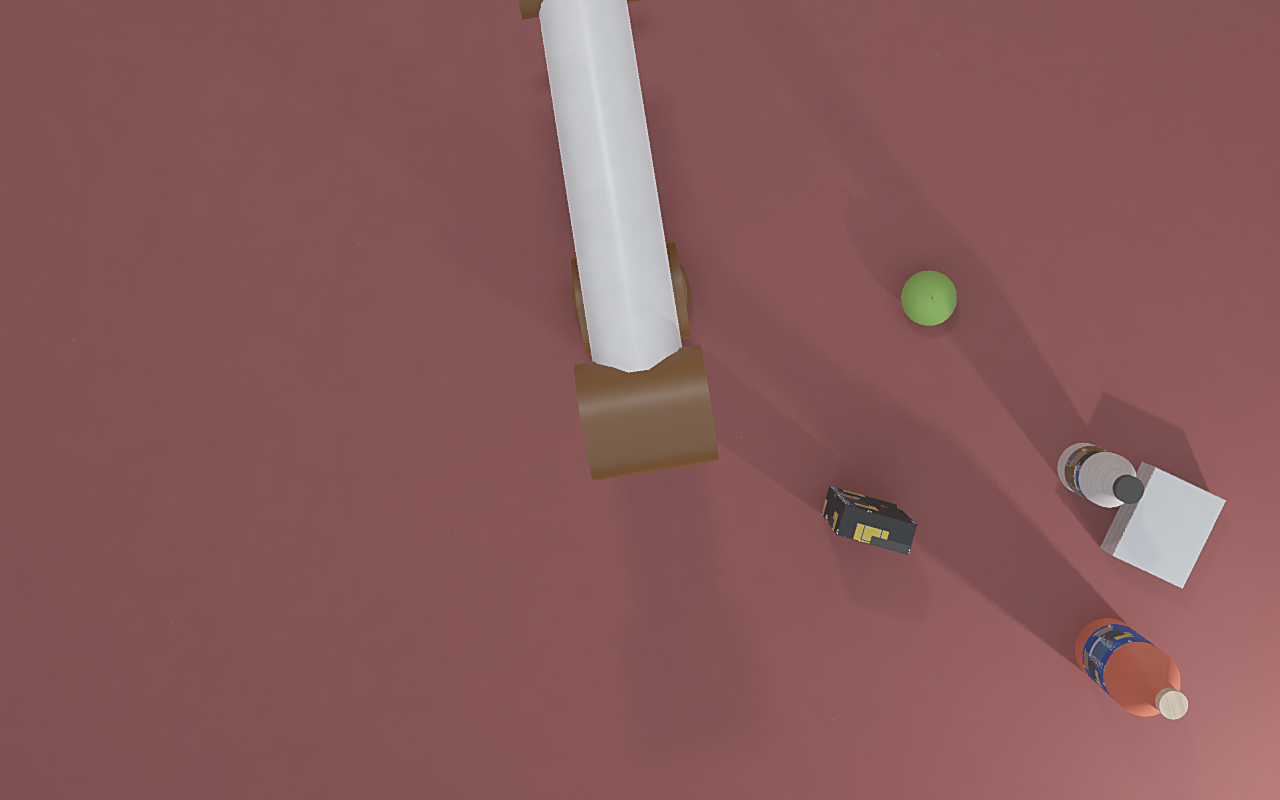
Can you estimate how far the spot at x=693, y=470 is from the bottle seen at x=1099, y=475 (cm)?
47 cm

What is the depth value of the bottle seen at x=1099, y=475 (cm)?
222 cm

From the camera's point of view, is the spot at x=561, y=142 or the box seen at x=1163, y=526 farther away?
the box seen at x=1163, y=526

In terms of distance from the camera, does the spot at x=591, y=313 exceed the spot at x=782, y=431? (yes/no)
no

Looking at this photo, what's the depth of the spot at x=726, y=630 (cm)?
240 cm

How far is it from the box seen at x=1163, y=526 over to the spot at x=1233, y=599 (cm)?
15 cm

